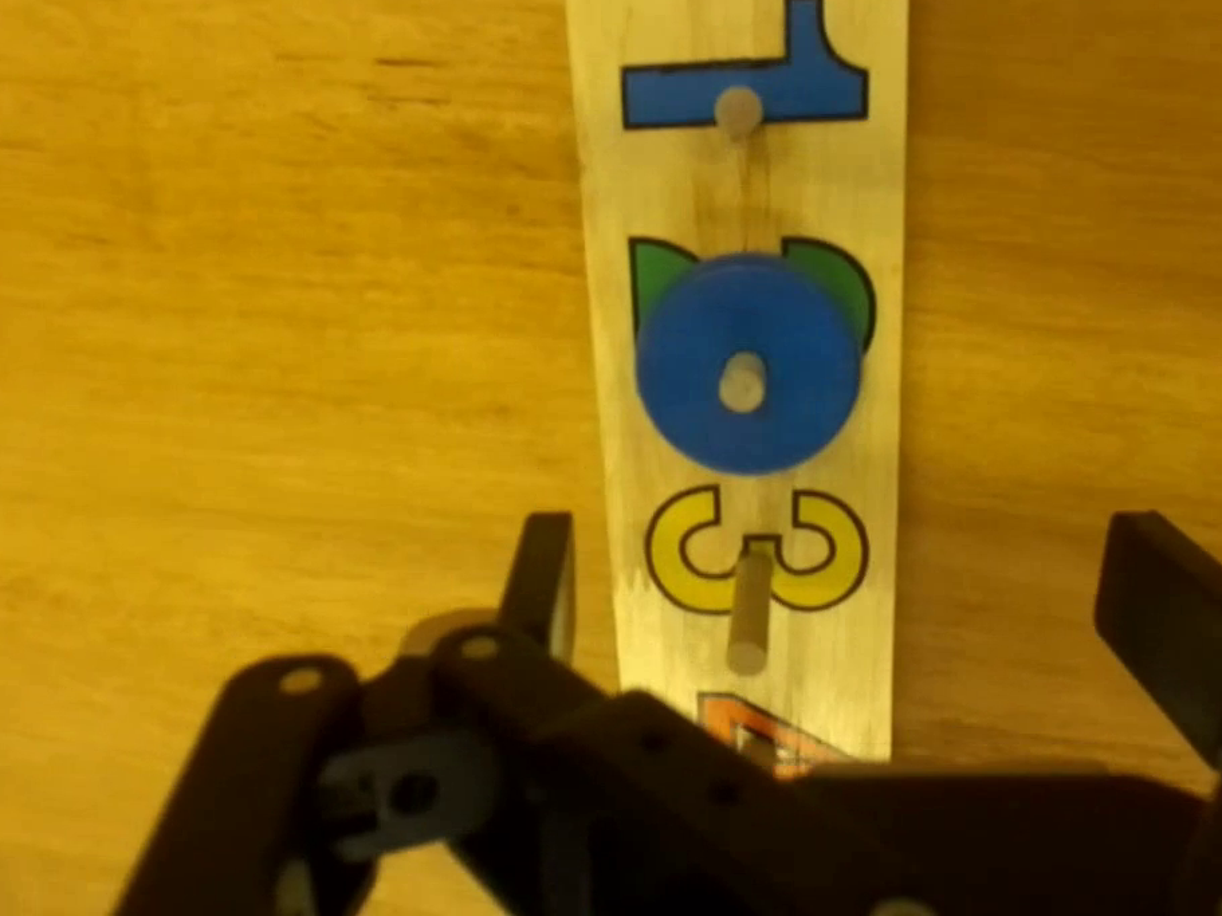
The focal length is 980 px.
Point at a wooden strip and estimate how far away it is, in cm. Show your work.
Location: (758, 504)
Edge pixels: (594, 358), (900, 358)
Apparent span = 900 - 594 = 306 px
Actual span: about 5.6 cm
Distance = focal length * actual span / apparent span = 980 * 5.6 / 306 = 17.9 cm
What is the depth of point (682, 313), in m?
0.17
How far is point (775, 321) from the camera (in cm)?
16.6
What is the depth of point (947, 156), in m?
0.17
